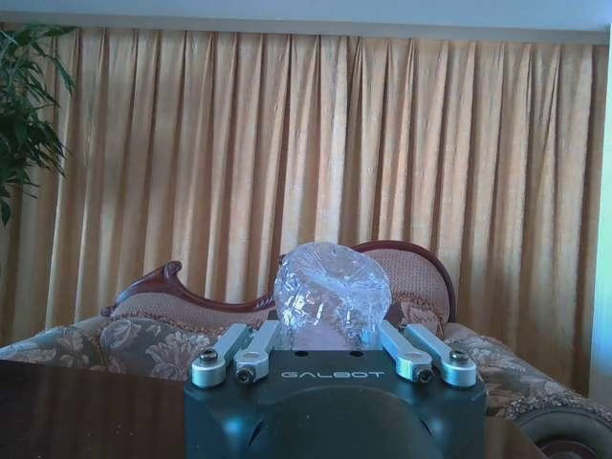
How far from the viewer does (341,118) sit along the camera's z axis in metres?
2.315

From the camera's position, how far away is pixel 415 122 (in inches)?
92.27

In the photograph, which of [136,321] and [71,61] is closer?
[136,321]

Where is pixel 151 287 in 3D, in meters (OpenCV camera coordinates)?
(-0.744, 0.273, 1.845)

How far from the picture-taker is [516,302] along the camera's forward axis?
222.0cm

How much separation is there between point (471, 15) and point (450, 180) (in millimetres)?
892

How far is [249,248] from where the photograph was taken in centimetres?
237.0

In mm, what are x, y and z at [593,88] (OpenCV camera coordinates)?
(1751, -866, 2233)

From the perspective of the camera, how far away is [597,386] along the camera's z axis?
5.805 feet

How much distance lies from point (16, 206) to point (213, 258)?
1373 mm

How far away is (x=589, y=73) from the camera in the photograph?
7.373 feet

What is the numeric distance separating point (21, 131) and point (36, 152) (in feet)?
0.773

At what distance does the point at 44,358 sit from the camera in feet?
4.310

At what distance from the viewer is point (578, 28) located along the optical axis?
77.42 inches

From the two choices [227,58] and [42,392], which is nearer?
[42,392]

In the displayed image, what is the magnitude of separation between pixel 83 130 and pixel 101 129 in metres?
0.126

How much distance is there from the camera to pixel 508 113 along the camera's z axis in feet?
7.526

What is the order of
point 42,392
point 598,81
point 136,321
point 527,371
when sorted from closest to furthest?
point 42,392
point 527,371
point 136,321
point 598,81

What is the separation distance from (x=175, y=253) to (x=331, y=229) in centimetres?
102.1

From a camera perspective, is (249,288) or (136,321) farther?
(249,288)

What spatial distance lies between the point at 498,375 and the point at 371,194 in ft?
4.721

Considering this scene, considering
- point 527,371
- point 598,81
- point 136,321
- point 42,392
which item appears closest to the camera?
point 42,392

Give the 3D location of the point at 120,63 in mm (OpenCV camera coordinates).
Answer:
(-1199, -1119, 2457)
